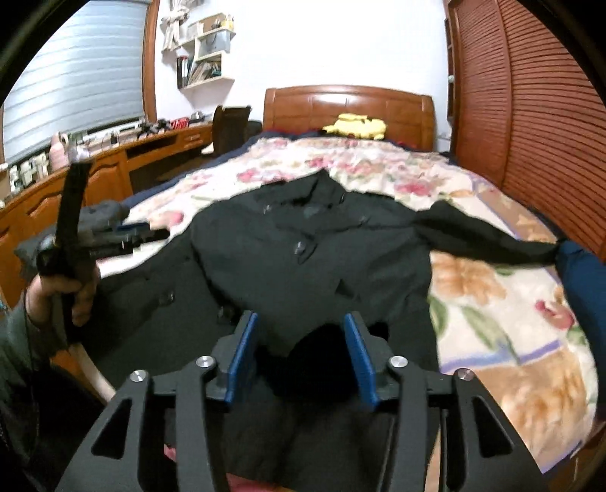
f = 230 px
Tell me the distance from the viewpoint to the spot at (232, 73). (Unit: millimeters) The spot at (232, 73) sits about 1522 mm away.
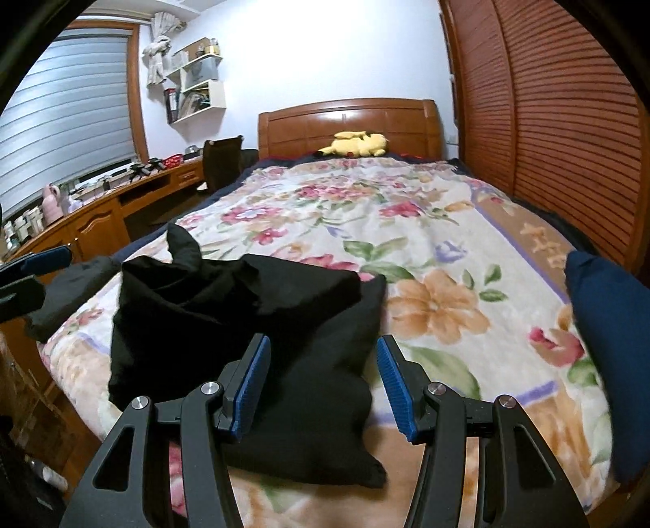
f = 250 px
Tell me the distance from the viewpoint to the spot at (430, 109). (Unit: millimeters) The spot at (430, 109) sits about 1484 mm away.
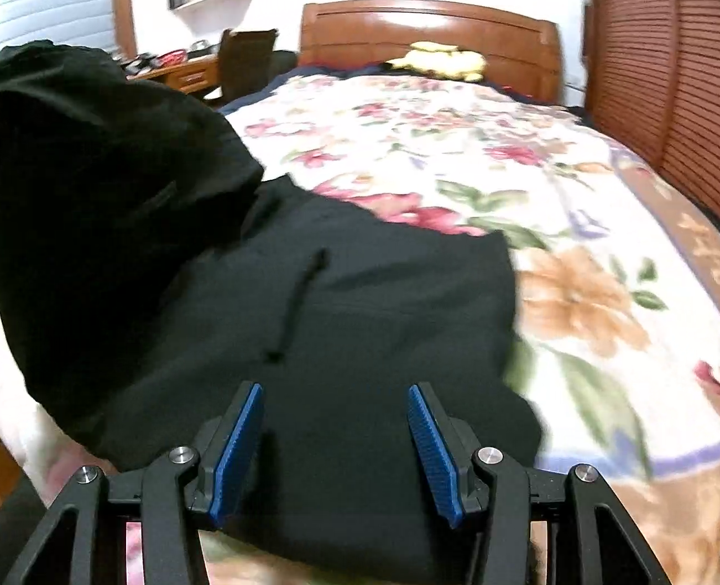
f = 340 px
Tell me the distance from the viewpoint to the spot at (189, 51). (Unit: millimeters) The spot at (189, 51) sits about 1494 mm away.
